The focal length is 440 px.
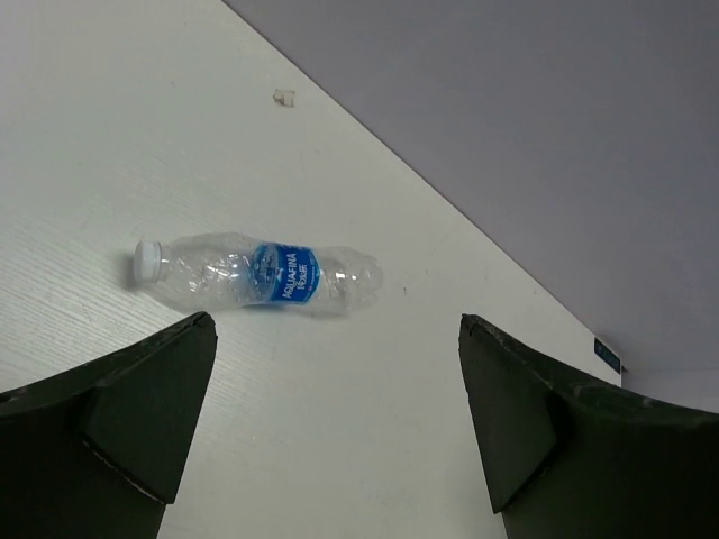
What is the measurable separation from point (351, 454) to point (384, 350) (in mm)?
118

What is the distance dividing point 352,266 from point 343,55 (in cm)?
24.1

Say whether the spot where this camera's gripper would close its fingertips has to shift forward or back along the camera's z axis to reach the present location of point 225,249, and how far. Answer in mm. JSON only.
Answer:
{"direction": "forward", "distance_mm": 209}

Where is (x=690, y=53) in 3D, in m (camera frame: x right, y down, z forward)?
(0.296, -0.193, 0.382)

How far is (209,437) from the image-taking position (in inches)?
14.56

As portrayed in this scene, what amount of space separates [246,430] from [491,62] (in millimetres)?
427

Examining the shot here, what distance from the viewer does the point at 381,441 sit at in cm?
47.7

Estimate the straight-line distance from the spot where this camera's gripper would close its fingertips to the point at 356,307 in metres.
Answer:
0.347

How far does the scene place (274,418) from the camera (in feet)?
1.342

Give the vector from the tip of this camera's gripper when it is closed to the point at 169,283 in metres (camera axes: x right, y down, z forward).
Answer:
(-0.144, -0.009, 0.211)

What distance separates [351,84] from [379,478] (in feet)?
1.452

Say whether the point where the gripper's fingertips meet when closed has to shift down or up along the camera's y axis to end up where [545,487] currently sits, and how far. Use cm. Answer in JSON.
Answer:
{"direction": "down", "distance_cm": 2.3}

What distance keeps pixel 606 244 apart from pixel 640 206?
0.087 meters

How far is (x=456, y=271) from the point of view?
2.020 ft

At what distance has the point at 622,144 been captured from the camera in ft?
1.559

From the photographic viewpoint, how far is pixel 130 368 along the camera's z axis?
0.094 metres

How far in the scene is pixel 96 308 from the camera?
33.9cm

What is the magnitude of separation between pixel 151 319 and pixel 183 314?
0.027m

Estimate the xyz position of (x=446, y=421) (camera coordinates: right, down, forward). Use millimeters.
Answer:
(118, 183, 544)

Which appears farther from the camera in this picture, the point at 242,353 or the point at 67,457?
the point at 242,353

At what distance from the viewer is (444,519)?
50.7 cm

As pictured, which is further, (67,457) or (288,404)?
(288,404)

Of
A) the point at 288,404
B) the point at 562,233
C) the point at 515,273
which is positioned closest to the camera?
the point at 288,404

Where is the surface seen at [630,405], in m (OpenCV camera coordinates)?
(0.046, 0.022, 0.072)

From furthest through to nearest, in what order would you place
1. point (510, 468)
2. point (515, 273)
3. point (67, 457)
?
point (515, 273), point (510, 468), point (67, 457)

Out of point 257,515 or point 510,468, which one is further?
point 257,515

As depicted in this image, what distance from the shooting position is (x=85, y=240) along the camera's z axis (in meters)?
0.344
